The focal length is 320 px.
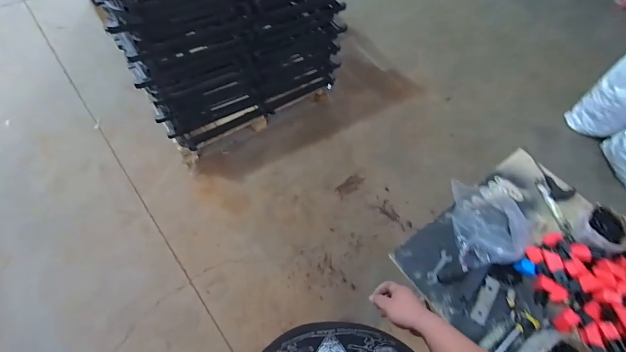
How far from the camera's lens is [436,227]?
91.1 centimetres

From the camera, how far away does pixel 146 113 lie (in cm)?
185.5

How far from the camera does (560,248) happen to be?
825 millimetres

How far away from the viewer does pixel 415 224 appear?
68.51 inches

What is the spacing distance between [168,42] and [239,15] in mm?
376

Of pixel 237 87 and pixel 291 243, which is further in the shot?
pixel 237 87

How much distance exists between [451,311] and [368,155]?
1.139 metres

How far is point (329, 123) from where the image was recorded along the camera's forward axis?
192.6cm

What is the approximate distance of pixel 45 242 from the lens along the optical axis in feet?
5.303

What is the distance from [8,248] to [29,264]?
0.532 feet

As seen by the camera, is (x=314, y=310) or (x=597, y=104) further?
(x=597, y=104)

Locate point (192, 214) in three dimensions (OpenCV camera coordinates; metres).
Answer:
(-0.634, 0.202, 1.685)

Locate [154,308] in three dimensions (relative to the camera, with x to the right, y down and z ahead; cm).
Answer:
(-72.9, 60.7, 146.6)

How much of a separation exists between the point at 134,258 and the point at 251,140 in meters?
0.891

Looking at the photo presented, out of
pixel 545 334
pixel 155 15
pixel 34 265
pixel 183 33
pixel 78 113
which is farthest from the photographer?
pixel 78 113

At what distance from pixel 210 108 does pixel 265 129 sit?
1.165 feet

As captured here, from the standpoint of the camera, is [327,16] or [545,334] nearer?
[545,334]

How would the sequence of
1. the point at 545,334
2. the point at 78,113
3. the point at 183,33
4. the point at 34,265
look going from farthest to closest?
the point at 78,113 > the point at 34,265 > the point at 183,33 > the point at 545,334

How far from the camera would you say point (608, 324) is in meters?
0.752

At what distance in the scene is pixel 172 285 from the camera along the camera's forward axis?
1.508 metres

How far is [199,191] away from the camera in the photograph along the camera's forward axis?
5.720 ft

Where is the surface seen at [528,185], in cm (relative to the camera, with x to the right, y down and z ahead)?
(65.9, 3.0, 97.4)
